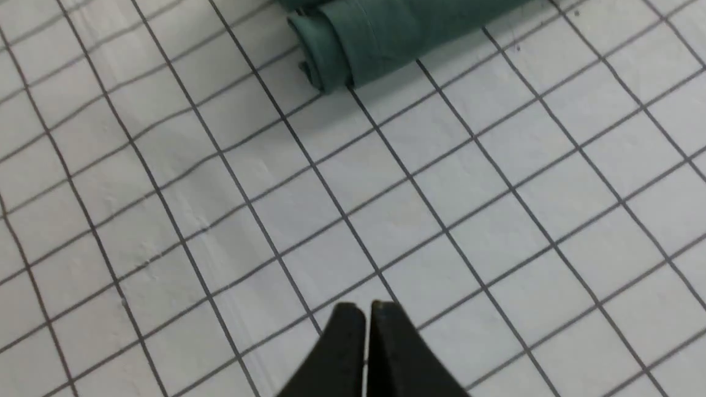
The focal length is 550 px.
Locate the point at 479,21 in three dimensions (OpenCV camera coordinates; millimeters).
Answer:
(79, -111, 348)

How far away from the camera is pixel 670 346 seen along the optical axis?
0.298m

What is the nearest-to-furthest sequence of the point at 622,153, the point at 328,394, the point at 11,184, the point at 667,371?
the point at 328,394
the point at 667,371
the point at 622,153
the point at 11,184

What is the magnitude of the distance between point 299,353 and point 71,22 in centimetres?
28.8

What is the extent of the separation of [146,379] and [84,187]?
0.435ft

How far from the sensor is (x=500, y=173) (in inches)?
13.26

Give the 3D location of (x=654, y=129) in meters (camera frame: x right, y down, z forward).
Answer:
(0.182, -0.042, 0.335)

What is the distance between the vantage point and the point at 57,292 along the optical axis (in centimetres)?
34.5

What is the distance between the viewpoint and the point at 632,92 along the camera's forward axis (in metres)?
0.343

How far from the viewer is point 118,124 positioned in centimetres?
37.5

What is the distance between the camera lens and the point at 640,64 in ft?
1.139

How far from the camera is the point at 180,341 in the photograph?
32.7 cm

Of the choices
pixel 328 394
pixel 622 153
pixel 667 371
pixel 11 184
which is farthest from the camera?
pixel 11 184

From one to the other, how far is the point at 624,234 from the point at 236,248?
0.229 metres

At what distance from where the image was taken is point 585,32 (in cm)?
35.7

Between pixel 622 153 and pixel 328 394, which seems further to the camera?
pixel 622 153

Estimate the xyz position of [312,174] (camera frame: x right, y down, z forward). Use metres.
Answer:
(-0.026, -0.015, 0.350)

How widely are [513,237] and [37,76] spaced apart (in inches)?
13.42

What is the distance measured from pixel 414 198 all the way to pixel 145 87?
0.199 meters

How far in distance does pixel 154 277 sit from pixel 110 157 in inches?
3.51

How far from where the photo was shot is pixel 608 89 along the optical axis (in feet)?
1.132

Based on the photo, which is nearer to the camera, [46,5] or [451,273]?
[451,273]

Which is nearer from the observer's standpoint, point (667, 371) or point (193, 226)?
point (667, 371)
